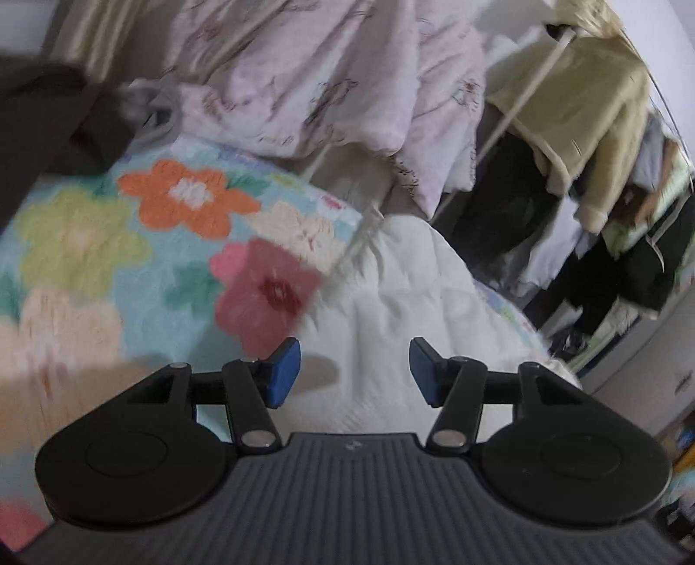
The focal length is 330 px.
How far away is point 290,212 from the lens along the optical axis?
469 mm

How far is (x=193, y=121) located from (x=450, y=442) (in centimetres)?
59.1

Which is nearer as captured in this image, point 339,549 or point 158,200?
point 339,549

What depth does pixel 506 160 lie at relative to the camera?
0.87m

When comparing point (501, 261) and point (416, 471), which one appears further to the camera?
point (501, 261)

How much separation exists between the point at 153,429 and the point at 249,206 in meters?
0.39

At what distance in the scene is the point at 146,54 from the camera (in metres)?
0.68

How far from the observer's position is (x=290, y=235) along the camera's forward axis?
42.3 cm

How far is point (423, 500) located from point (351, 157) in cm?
83.0

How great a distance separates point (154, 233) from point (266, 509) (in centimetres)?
31.4

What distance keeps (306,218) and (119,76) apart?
38.13 inches

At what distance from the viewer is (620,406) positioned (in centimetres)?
192.2

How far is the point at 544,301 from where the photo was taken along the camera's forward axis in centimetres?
123.1

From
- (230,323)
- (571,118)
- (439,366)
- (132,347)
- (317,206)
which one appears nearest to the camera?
(439,366)

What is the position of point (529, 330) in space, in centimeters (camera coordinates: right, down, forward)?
(44.3, 12.0, 70.8)

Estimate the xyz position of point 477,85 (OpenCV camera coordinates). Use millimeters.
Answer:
(341, -518, 704)

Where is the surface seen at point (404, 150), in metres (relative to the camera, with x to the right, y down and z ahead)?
(0.132, -0.304, 0.708)

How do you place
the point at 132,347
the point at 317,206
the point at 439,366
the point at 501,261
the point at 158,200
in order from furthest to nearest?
the point at 501,261
the point at 317,206
the point at 158,200
the point at 132,347
the point at 439,366

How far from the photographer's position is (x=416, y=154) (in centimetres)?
70.6

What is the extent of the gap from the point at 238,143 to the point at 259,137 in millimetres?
42

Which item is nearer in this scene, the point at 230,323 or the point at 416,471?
the point at 416,471

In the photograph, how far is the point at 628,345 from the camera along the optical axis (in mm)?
2117

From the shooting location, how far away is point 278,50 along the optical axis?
504 millimetres
